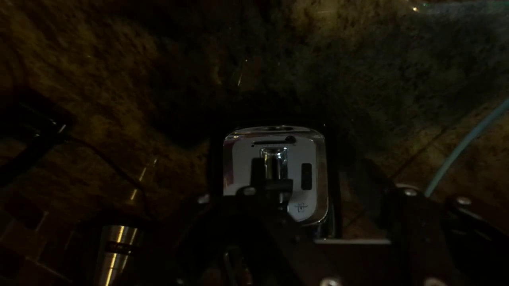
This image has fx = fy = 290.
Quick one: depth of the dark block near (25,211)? 606 millimetres
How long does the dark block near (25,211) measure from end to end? 87 millimetres
